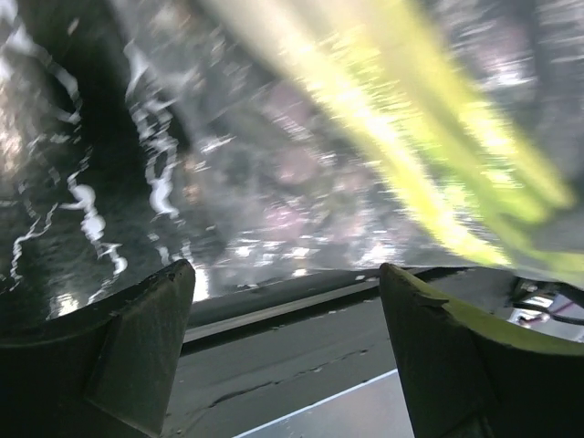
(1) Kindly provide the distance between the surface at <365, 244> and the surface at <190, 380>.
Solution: around 15.9 centimetres
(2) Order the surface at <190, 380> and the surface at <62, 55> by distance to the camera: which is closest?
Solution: the surface at <62, 55>
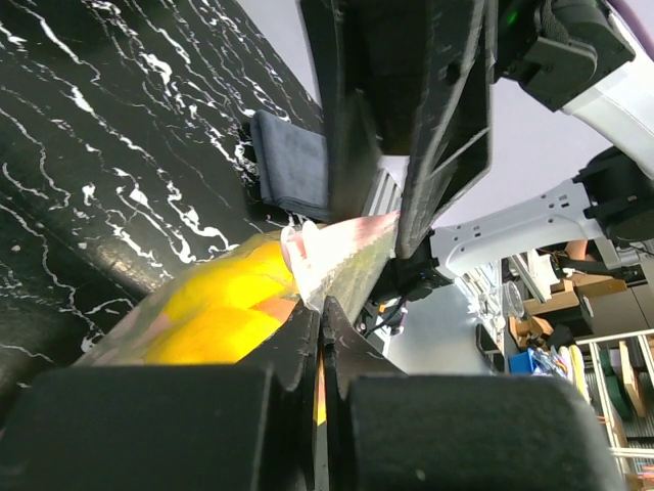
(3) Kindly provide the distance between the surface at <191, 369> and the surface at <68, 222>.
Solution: around 38.9 centimetres
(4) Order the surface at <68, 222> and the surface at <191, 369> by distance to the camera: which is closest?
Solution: the surface at <191, 369>
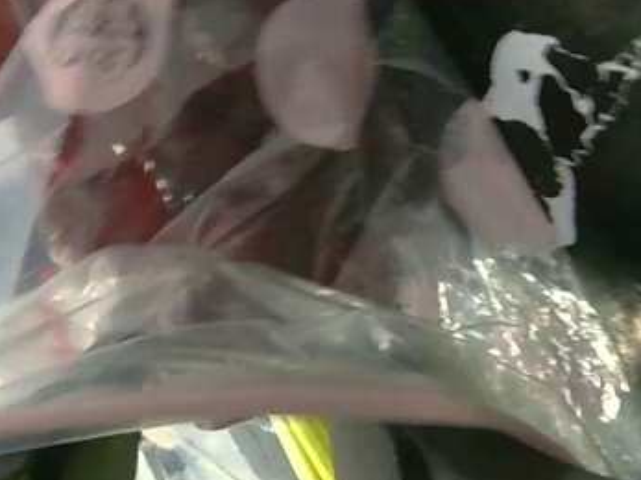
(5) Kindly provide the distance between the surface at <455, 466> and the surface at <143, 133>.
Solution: around 6.9 centimetres
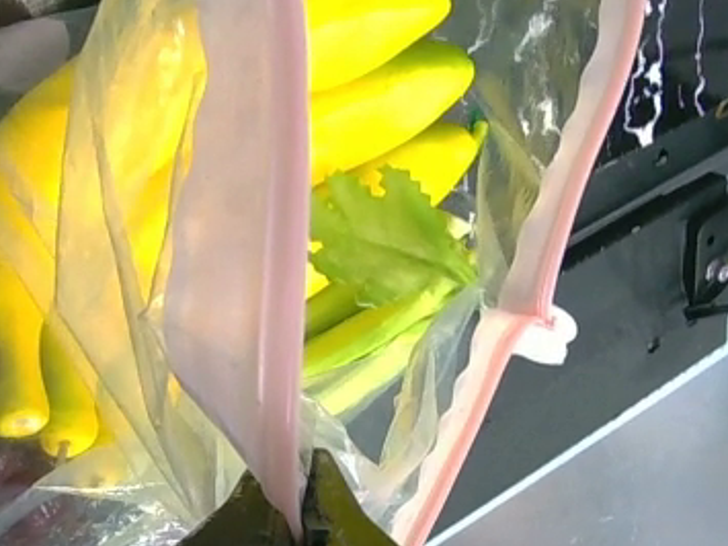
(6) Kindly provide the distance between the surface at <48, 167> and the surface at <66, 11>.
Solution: around 6.0 centimetres
